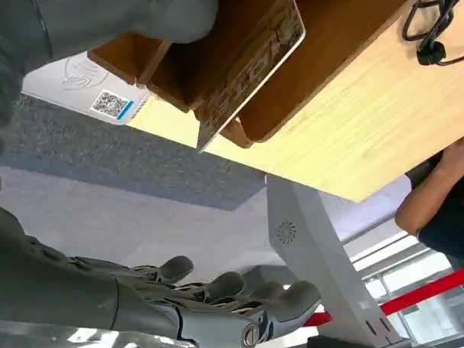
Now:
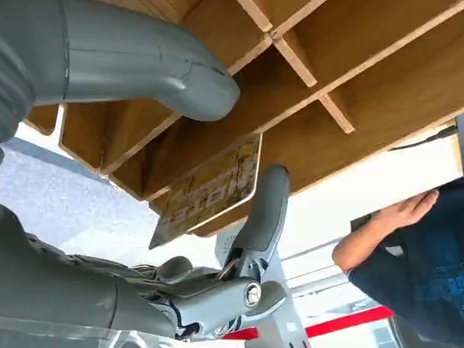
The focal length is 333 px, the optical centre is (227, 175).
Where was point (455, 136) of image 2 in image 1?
out of view
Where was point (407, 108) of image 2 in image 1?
out of view
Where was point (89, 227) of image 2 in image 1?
[143, 241]
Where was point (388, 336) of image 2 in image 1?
out of view
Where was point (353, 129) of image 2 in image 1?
out of view
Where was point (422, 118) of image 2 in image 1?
out of view
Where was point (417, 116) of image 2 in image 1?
out of view
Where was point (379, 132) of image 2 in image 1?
out of view
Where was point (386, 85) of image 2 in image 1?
out of view
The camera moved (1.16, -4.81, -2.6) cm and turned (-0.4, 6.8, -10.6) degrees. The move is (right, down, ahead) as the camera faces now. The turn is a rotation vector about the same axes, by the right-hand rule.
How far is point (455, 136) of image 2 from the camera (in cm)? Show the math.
Same point in image 1: out of view, so can't triangulate
Depth by eye ~ 41.4 cm
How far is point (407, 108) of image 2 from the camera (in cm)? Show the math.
Same point in image 1: out of view, so can't triangulate
Depth by eye ~ 13.1 cm
